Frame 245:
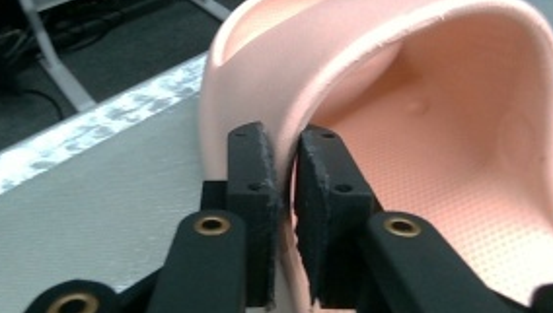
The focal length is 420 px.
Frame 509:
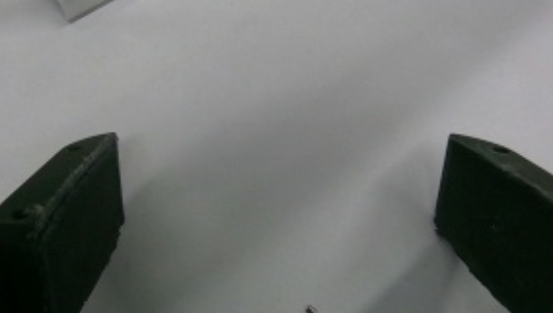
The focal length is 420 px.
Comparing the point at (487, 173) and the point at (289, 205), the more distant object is the point at (289, 205).
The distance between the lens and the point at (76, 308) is 0.07 metres.
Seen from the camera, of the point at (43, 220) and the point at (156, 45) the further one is the point at (156, 45).
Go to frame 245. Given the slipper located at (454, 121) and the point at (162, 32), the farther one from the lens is the point at (162, 32).
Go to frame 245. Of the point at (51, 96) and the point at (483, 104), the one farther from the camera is the point at (51, 96).
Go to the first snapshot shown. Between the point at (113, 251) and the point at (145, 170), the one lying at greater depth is the point at (145, 170).
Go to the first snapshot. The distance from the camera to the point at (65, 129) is 0.19 metres.
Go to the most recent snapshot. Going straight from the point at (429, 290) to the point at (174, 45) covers 0.10 metres.
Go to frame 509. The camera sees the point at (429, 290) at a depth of 0.11 metres.
